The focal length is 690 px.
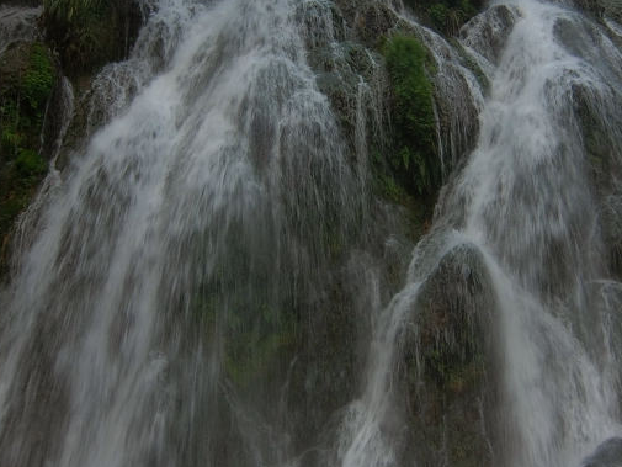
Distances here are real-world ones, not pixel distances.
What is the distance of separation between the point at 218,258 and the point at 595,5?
32.7 ft

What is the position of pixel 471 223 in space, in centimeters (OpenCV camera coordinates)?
(217, -14, 910)

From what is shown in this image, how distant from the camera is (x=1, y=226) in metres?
9.80

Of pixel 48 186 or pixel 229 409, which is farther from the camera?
pixel 48 186

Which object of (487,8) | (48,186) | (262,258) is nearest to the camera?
(262,258)

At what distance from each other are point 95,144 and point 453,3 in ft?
24.3

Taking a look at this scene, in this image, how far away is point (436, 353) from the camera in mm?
7524

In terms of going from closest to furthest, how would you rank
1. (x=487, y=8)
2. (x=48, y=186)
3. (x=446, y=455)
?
1. (x=446, y=455)
2. (x=48, y=186)
3. (x=487, y=8)

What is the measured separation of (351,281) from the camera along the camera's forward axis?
27.9ft

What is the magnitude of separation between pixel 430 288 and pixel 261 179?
264cm

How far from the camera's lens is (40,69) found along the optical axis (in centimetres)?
1084

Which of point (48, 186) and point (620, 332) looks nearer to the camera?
point (620, 332)

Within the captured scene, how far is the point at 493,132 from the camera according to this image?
10.0 m

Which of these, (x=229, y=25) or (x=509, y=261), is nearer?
(x=509, y=261)

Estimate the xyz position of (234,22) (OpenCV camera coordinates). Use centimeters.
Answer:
(-129, -360, 1159)

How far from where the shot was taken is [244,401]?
7757mm

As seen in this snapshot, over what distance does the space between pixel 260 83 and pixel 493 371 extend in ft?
17.0

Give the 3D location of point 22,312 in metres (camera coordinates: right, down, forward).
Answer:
(-3.47, 0.92, 8.96)

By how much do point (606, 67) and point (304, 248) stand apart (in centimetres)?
642

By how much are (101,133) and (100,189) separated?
1.28 metres

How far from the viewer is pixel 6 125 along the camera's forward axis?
10.5 meters

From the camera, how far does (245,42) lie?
1116 centimetres

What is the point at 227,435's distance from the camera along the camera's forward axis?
7.51 metres
